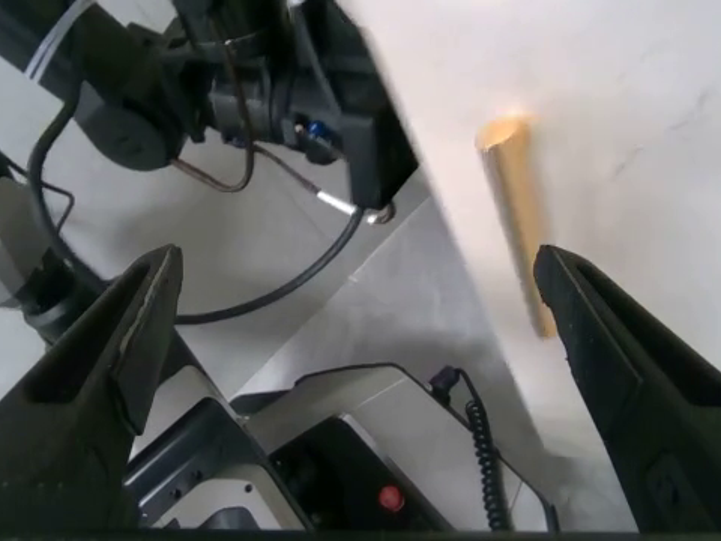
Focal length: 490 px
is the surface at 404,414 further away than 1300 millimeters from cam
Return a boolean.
false

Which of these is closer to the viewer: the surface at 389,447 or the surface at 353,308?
the surface at 389,447

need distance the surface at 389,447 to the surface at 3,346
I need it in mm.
602 millimeters

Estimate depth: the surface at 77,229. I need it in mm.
648 millimeters

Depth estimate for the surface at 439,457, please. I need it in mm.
755 millimeters

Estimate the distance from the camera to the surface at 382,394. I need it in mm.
838 millimeters

